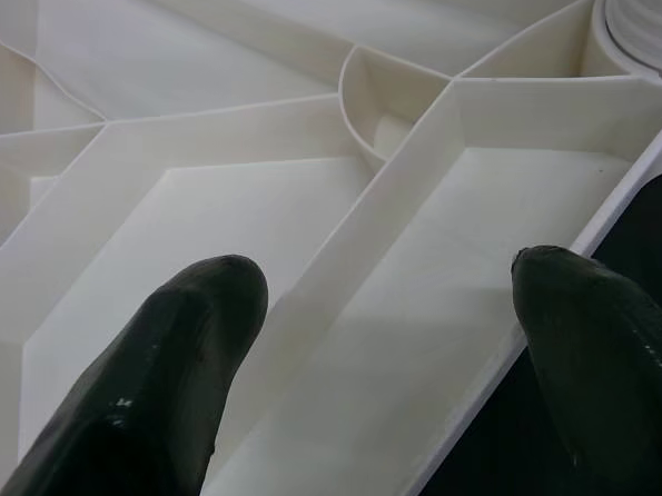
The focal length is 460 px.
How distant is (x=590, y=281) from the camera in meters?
0.07

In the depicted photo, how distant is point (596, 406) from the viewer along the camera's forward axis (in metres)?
0.07

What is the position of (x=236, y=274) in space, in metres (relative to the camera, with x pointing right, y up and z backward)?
(-0.018, -0.005, -0.090)

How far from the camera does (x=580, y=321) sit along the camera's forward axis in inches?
2.87

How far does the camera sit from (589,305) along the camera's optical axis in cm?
7.1

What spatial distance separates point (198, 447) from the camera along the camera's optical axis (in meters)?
0.07

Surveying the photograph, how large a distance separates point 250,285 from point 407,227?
0.239ft

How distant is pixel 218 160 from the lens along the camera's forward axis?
0.705 feet

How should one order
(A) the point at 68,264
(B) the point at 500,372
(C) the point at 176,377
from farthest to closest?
1. (A) the point at 68,264
2. (B) the point at 500,372
3. (C) the point at 176,377

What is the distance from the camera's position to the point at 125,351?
0.207ft

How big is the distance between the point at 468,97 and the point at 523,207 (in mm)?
38

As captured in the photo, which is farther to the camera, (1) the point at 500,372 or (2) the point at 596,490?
(1) the point at 500,372

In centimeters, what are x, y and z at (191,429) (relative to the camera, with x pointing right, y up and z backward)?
(-2.0, -2.6, -6.6)

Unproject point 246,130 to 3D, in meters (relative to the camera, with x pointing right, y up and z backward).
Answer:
(-0.036, 0.050, -0.194)

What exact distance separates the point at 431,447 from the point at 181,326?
0.204 ft

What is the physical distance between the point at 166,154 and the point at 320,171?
86 millimetres

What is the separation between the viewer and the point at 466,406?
9.5 centimetres

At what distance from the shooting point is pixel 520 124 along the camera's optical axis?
13.3 centimetres

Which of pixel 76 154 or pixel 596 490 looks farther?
pixel 76 154

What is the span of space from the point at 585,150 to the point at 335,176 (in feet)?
0.29

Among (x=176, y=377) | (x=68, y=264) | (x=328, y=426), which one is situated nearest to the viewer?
(x=176, y=377)

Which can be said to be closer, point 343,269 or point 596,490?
point 596,490
